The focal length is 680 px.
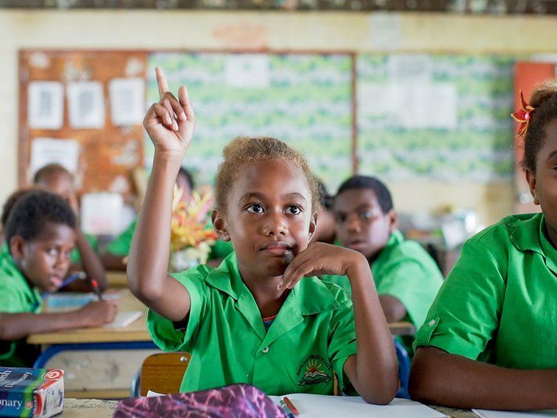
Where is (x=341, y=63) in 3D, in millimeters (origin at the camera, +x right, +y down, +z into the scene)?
(507, -1174, 5522)

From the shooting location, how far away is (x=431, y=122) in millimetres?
5615

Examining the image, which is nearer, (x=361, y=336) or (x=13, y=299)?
(x=361, y=336)

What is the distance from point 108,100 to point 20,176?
0.92m

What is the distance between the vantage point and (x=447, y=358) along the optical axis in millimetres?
1199

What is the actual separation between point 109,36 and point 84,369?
3.68 m

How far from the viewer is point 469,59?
561 cm

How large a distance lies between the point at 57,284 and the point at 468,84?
13.6 ft

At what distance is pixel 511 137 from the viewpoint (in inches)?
223

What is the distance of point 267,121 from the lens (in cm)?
553

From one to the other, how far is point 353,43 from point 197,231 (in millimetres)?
3252

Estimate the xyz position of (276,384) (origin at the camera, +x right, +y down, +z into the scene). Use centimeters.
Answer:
(0, 34, 132)

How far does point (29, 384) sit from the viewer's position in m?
1.09

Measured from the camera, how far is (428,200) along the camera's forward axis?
5650mm

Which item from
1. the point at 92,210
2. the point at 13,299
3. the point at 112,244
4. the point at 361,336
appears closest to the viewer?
the point at 361,336

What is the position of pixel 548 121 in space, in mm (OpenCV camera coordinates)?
(515, -167, 1313)

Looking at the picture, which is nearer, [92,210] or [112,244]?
[112,244]

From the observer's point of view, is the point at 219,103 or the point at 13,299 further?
the point at 219,103

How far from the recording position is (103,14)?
538 cm

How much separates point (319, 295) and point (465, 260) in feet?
0.98

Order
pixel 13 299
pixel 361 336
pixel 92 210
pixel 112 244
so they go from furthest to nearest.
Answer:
pixel 92 210 → pixel 112 244 → pixel 13 299 → pixel 361 336

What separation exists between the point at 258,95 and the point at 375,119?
3.18 ft

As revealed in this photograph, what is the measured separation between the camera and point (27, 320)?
82.8 inches
